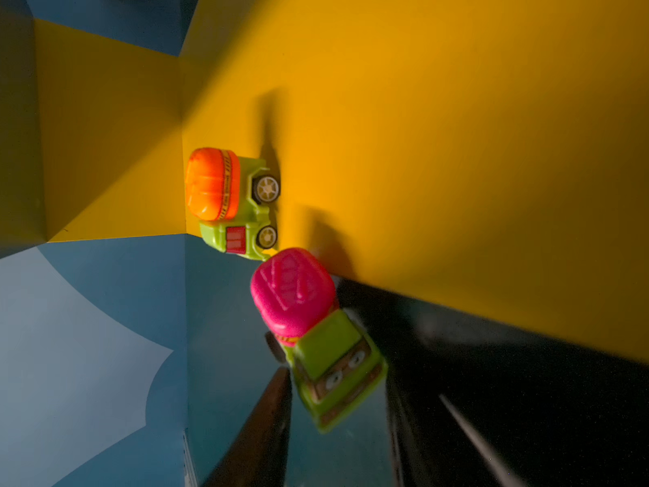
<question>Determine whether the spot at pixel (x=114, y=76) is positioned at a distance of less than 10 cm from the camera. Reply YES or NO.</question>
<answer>NO</answer>
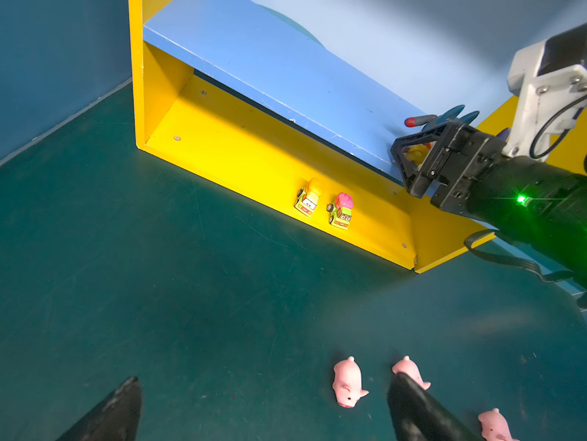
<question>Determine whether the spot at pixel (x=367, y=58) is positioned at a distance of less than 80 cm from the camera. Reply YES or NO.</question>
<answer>YES</answer>
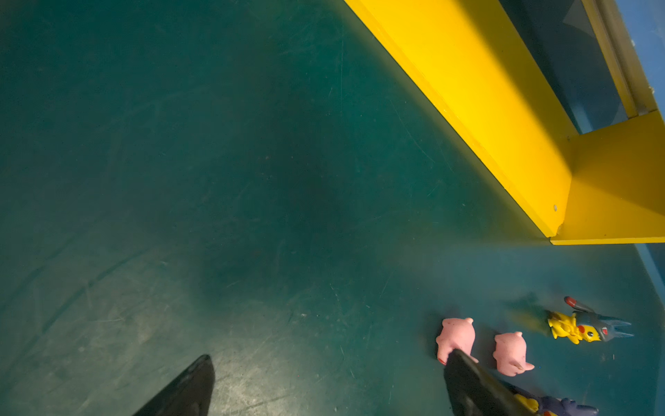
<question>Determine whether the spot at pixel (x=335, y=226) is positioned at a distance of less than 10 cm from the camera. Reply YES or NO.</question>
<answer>NO</answer>
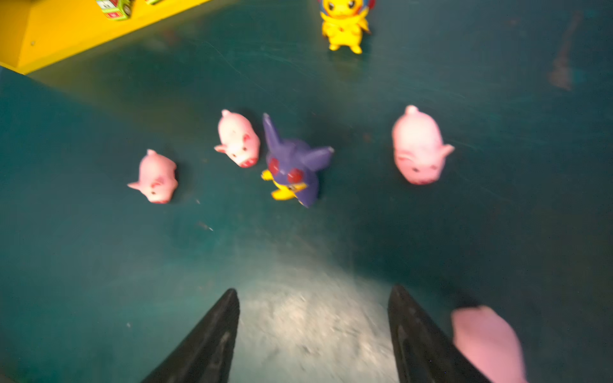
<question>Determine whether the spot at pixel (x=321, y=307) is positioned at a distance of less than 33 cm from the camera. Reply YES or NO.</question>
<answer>YES</answer>
